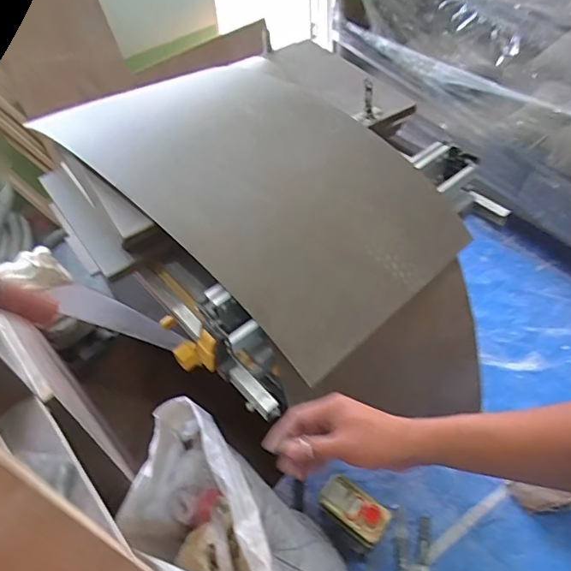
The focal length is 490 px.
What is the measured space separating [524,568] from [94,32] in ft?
7.309

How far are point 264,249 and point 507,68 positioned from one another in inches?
64.68

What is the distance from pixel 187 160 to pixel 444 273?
1.665 feet

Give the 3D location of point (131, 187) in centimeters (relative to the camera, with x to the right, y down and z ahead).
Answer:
(-26.7, -17.0, 85.2)

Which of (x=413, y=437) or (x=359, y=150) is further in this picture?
(x=359, y=150)

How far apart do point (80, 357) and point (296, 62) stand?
1.242 m

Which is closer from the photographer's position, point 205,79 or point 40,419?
point 40,419

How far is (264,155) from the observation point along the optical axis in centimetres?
86.6

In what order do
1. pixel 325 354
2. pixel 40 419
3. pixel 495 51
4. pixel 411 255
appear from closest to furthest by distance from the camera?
1. pixel 40 419
2. pixel 325 354
3. pixel 411 255
4. pixel 495 51

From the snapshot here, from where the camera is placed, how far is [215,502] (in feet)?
3.348

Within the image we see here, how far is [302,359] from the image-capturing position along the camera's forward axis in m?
0.744

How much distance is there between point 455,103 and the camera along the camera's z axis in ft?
5.857

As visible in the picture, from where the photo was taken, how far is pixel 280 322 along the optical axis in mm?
755

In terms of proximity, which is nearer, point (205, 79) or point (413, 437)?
point (413, 437)

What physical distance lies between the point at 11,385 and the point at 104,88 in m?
1.657

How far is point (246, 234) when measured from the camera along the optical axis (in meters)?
0.797

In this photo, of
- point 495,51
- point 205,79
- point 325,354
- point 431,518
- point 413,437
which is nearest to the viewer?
point 413,437

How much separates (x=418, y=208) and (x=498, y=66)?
132.9 cm

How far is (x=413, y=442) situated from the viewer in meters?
0.487

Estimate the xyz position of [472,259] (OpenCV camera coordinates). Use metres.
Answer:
(0.736, -0.101, 1.940)

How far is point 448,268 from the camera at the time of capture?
0.881 m

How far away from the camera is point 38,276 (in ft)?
4.885

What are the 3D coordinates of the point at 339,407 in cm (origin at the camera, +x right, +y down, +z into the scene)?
(5.7, 12.9, 52.1)
